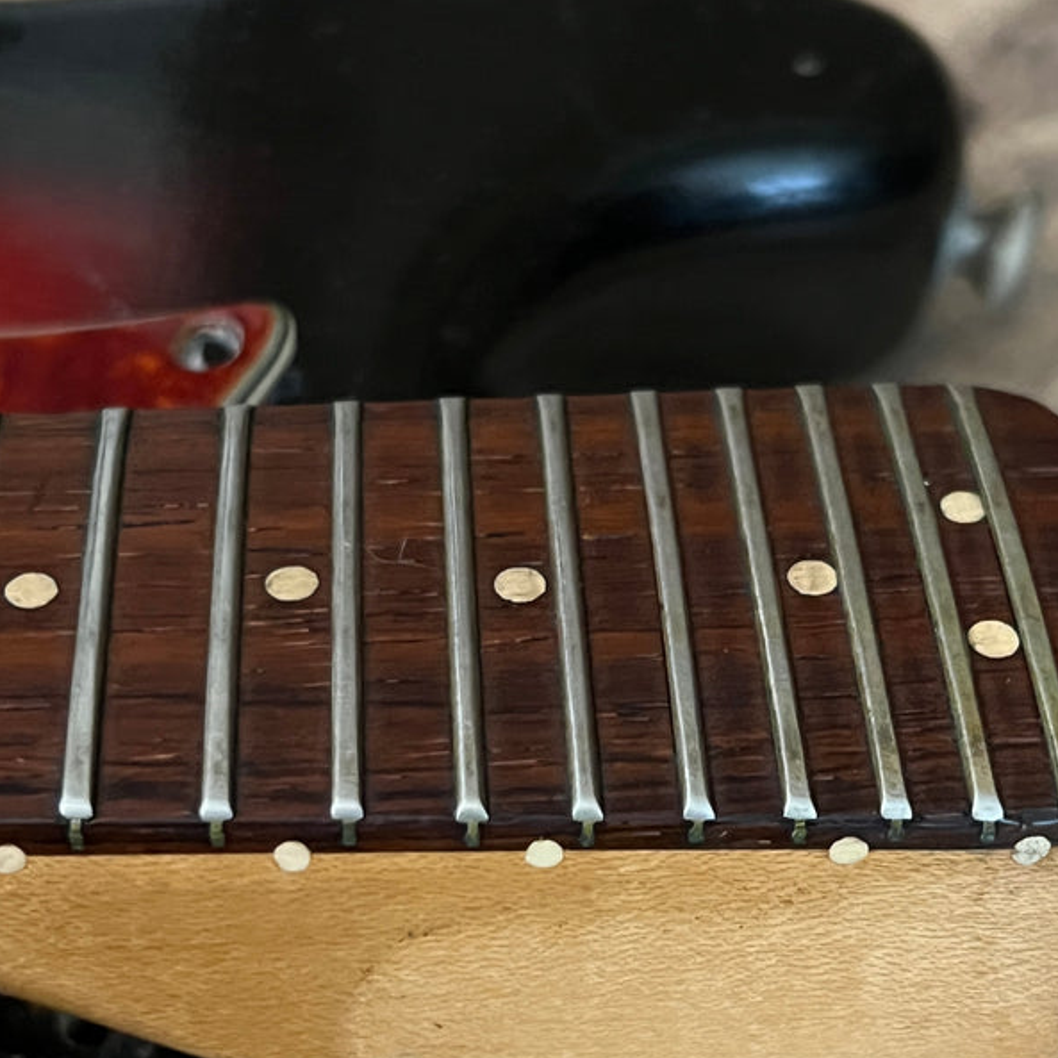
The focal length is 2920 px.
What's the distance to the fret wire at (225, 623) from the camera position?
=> Roughly 19.1 cm.
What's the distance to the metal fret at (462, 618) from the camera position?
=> Roughly 19.2 cm.
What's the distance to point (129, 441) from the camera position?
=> Roughly 20.2 cm.
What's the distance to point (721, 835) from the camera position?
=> Roughly 18.5 cm.
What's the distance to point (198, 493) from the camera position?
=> Roughly 19.9 cm.
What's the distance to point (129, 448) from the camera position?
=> Roughly 20.2 cm.
